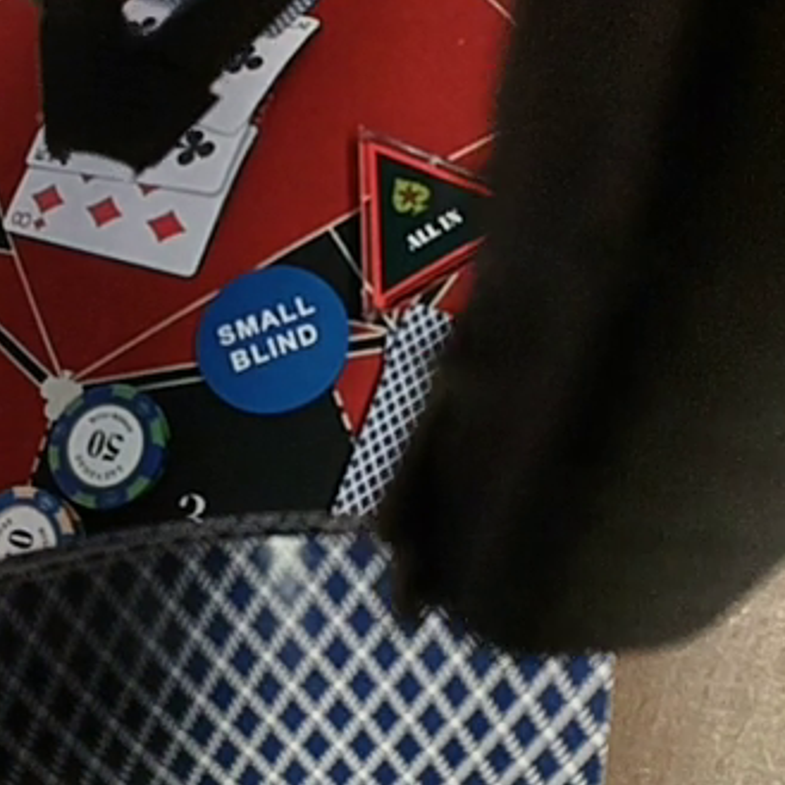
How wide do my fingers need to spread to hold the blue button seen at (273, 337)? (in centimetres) Around 4.8 centimetres
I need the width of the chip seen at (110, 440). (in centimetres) Around 4.0 centimetres
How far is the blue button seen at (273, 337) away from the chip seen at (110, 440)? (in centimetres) Around 6.0 centimetres
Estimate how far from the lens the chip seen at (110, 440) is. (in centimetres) Around 24.5 centimetres
